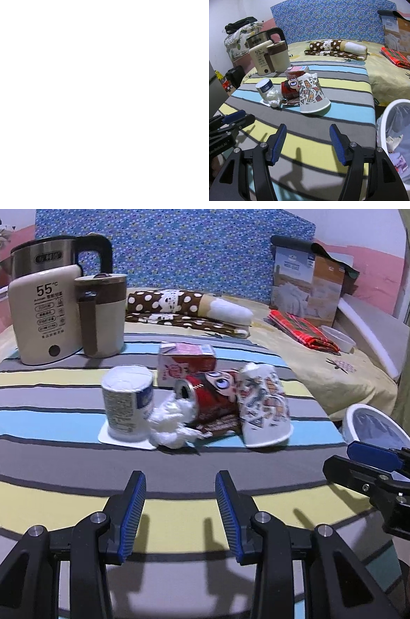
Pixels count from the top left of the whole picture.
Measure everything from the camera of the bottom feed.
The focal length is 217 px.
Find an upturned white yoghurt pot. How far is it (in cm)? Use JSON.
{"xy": [128, 402], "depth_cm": 17.6}
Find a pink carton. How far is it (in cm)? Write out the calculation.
Position in the image: (184, 360)
Edge pixels: (157, 365), (216, 365)
Size in pixels = 216 − 157 = 59 px
Physical size ≈ 7.3 cm
Distance = focal length × physical size / size in pixels = 217 × 7.3 / 59 = 26.8 cm
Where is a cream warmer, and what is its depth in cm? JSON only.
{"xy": [44, 318], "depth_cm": 25.7}
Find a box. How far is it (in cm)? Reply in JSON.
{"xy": [307, 279], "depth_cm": 86.6}
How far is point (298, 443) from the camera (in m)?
0.23
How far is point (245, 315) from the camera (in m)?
0.66
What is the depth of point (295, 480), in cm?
18.8
